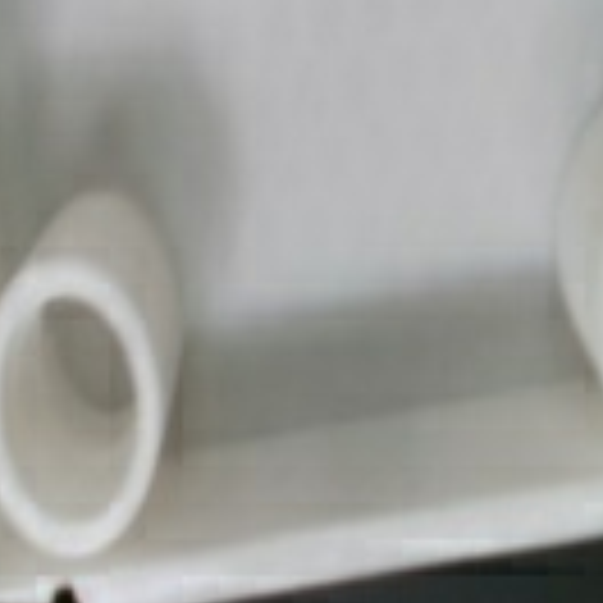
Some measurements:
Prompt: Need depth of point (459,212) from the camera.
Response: 156 millimeters.

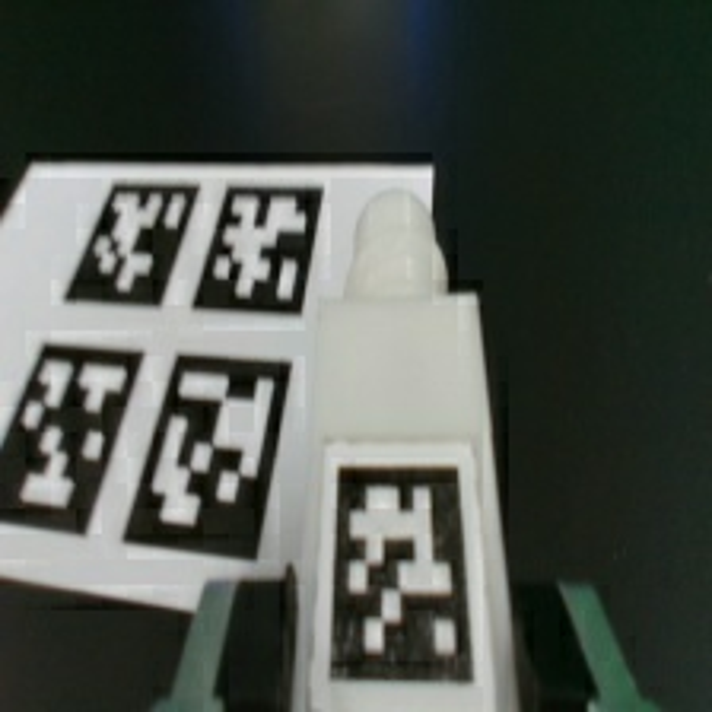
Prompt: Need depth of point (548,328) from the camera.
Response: 184 millimeters.

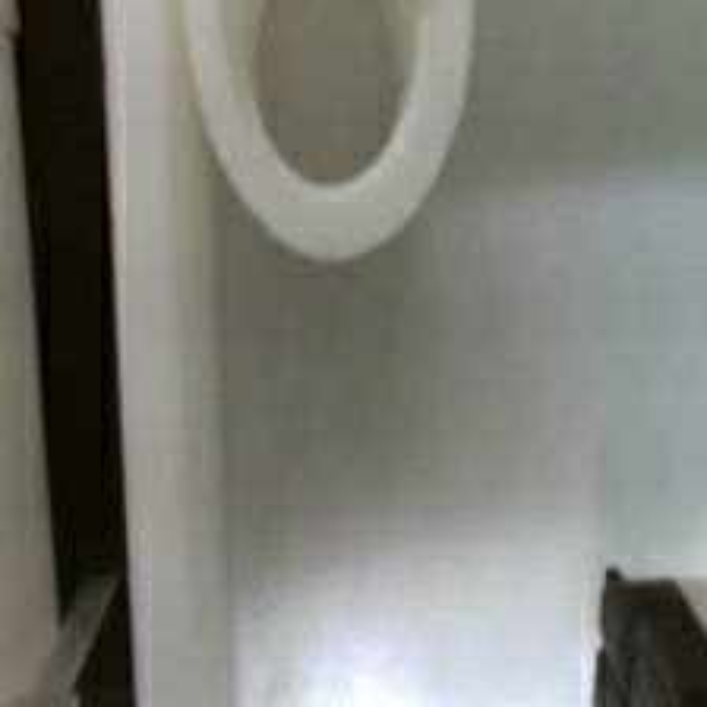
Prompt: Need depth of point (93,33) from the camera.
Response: 82 millimeters.

